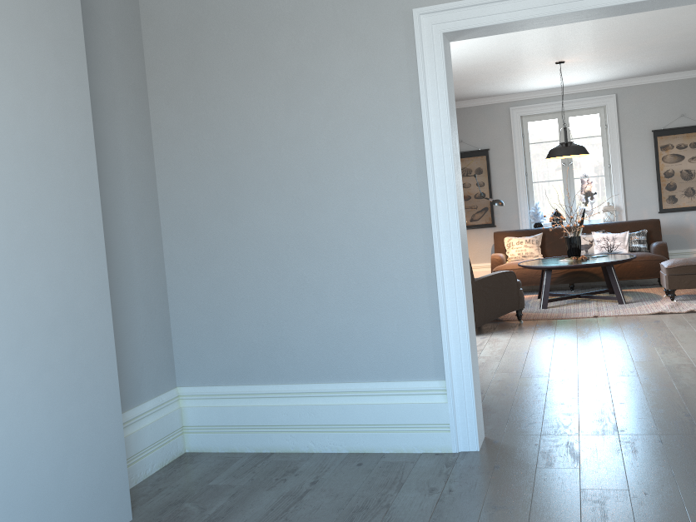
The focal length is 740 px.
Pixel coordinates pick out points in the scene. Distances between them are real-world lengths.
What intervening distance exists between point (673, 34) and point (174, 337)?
5913 mm

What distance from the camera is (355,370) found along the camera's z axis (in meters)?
3.85

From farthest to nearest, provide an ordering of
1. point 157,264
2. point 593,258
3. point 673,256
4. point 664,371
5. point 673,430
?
1. point 673,256
2. point 593,258
3. point 664,371
4. point 157,264
5. point 673,430

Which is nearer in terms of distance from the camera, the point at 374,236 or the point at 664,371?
the point at 374,236

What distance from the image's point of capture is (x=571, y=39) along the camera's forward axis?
23.3 feet

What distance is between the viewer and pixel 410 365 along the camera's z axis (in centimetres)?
377

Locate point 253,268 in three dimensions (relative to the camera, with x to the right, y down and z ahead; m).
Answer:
(-0.51, 0.04, 3.98)

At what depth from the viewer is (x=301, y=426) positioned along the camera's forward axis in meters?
3.93

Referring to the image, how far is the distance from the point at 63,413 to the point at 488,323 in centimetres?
532

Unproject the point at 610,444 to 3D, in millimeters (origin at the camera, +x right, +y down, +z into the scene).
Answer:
(1270, 889, 3587)

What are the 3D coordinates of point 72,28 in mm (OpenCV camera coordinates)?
(-1142, -965, 3049)

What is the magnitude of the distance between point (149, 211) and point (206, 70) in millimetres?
823

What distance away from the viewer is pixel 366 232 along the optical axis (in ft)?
12.4

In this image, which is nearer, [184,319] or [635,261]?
[184,319]

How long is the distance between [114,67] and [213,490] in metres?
2.17

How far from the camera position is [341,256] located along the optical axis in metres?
3.83

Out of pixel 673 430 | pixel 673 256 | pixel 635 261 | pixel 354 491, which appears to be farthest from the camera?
pixel 673 256

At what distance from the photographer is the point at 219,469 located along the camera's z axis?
3782 mm

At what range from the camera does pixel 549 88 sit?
10.2 metres

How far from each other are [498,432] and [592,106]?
7404 millimetres

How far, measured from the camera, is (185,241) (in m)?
4.09

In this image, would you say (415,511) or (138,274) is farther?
(138,274)

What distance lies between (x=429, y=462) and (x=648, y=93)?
803cm
